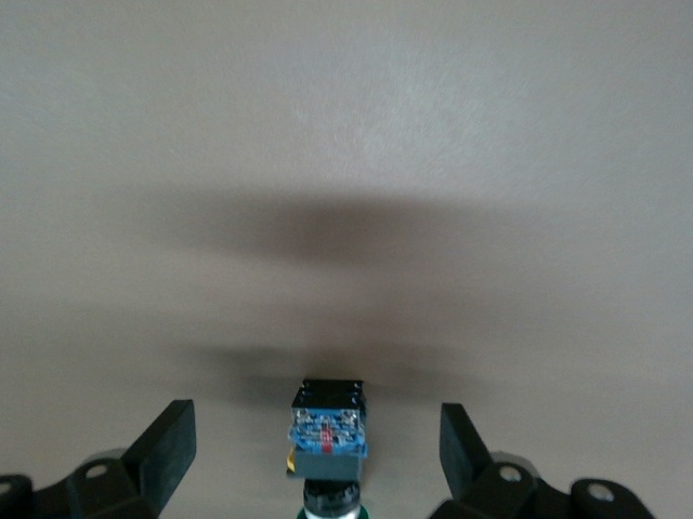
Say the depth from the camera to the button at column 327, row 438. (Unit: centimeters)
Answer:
About 19.6 centimetres.
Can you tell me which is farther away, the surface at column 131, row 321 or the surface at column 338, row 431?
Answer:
The surface at column 131, row 321.
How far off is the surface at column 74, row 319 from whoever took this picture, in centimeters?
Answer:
About 22.8 centimetres.
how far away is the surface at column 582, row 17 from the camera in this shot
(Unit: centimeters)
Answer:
About 18.0 centimetres.
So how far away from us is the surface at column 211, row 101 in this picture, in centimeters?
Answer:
About 19.9 centimetres.
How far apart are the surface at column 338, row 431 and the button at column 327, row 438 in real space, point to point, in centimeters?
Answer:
About 0.6 centimetres.
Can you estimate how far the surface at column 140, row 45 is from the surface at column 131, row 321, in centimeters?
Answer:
About 13.9 centimetres.
